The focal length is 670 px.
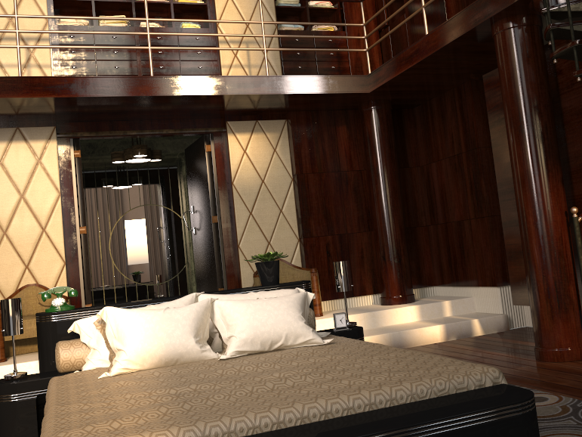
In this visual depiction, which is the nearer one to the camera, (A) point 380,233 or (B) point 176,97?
(B) point 176,97

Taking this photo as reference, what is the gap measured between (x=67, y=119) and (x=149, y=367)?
3483mm

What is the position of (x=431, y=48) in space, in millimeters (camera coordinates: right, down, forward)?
(1048, -1271, 4915)

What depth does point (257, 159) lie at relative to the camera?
6347 millimetres

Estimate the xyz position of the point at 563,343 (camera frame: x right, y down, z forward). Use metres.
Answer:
(1.68, 0.77, 4.09)

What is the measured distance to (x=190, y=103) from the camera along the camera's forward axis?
5.73 metres

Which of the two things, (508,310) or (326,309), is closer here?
(508,310)

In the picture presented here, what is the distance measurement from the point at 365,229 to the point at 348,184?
1.56ft

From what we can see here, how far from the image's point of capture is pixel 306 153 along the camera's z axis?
6417 mm

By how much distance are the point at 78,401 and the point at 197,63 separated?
4.37 meters

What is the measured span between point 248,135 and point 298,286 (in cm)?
264

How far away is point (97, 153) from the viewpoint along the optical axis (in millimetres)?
7457

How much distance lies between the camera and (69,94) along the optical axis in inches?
203

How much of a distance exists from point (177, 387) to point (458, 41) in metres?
3.29

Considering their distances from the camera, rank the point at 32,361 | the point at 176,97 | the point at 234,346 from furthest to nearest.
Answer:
the point at 176,97 > the point at 32,361 > the point at 234,346

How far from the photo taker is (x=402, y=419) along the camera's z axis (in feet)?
6.26

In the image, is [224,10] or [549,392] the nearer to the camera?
[549,392]

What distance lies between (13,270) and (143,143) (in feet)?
8.05

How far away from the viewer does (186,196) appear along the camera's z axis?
7.84 metres

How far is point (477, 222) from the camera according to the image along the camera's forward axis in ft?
19.4

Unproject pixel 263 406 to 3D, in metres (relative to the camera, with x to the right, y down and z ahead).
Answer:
(-0.08, 0.57, 2.05)

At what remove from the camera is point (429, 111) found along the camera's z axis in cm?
653

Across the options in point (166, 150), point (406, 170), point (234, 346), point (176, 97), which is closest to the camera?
point (234, 346)
